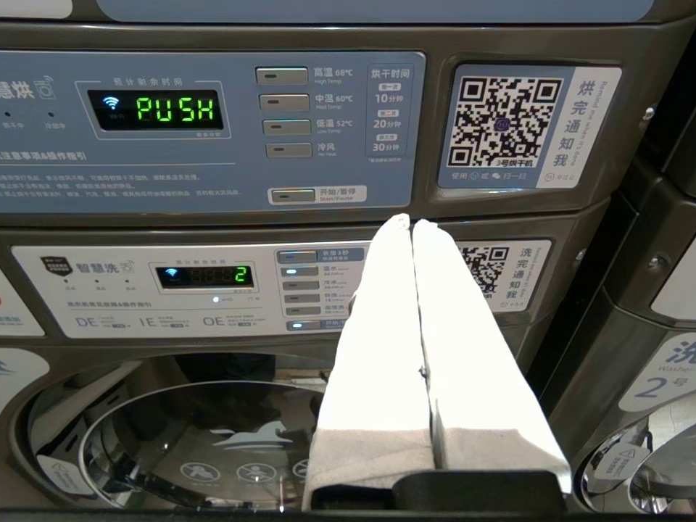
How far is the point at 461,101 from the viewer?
28.3cm

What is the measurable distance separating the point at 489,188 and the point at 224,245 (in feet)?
0.630

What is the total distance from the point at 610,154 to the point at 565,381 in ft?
1.118

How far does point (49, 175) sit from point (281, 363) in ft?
0.871

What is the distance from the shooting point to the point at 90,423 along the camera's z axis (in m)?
0.552

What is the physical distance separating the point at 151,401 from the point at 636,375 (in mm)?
543

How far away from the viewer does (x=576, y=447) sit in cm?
62.6

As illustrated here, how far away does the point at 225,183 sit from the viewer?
11.95 inches

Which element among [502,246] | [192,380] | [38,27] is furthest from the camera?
[192,380]

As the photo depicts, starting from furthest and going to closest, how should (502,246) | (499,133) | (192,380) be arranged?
1. (192,380)
2. (502,246)
3. (499,133)

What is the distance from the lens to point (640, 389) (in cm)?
51.6

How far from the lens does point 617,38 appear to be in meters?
0.262

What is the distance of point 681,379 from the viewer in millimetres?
499

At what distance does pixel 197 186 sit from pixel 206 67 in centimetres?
7.8

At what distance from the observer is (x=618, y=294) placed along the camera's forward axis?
1.493 ft

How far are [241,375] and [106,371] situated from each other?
0.137 meters

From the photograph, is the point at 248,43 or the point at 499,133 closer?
the point at 248,43

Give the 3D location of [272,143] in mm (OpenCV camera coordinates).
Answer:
(-46, -70, 285)

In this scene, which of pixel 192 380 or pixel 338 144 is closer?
pixel 338 144

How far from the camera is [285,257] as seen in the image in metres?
0.352

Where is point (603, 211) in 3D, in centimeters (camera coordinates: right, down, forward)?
(20.7, -4.0, 38.0)

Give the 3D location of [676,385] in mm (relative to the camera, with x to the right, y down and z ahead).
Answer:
(359, 137, 506)
